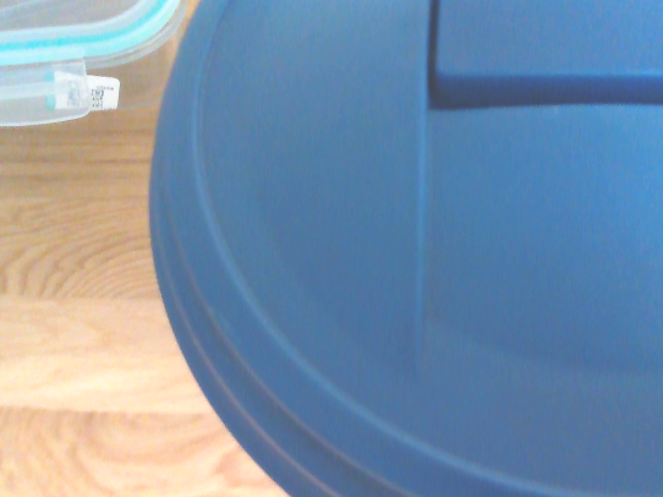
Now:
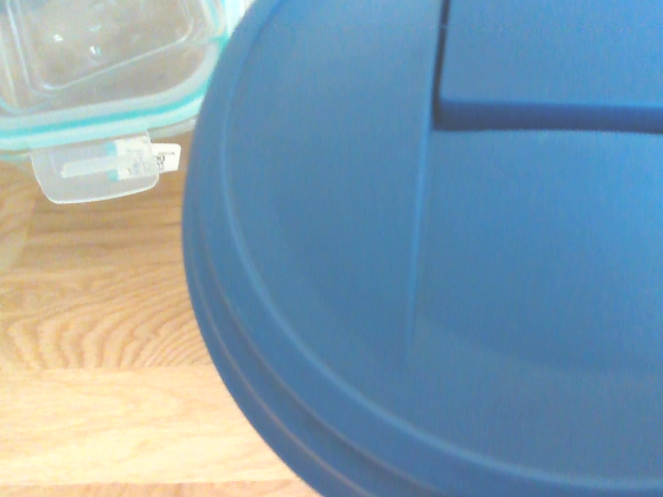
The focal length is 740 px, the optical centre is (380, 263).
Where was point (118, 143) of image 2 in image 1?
[51, 69]
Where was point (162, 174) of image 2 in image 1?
[98, 111]
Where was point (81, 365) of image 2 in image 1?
[2, 292]
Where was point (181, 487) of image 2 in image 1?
[93, 416]
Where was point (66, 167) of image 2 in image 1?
[0, 89]
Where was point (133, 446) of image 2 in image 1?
[49, 373]
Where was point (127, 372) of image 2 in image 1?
[49, 302]
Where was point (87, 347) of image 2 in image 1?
[11, 275]
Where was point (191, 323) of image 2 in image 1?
[117, 260]
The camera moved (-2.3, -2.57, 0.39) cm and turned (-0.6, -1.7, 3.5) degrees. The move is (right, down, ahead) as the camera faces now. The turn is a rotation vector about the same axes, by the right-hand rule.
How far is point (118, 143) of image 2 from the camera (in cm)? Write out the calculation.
Same point in image 1: (51, 69)
Lens distortion: small
With the camera's turn undone = (51, 69) rotated by (0.6, 1.7, -3.5) degrees = (65, 83)
Parallax in y = 83 − 143 = -60 px
Pixels from centre = 83 − 263 = -180 px
Depth = (focal length × move down − pixels from centre × move ahead) ÷ parallax = (740 × (-2.57) − (-180) × 0.39) ÷ (-60) = (-1901.8 − (-70.2)) ÷ (-60) = -1831.6 ÷ (-60) = 30.5 cm
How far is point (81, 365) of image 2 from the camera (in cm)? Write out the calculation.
Same point in image 1: (2, 292)
Lens distortion: small
With the camera's turn undone = (2, 292) rotated by (0.6, 1.7, -3.5) degrees = (32, 306)
Parallax in y = 306 − 365 = -59 px
Pixels from centre = 306 − 263 = 43 px
Depth = (focal length × move down − pixels from centre × move ahead) ÷ parallax = (740 × (-2.57) − 43 × 0.39) ÷ (-59) = (-1901.8 − 16.77) ÷ (-59) = -1918.57 ÷ (-59) = 32.5 cm
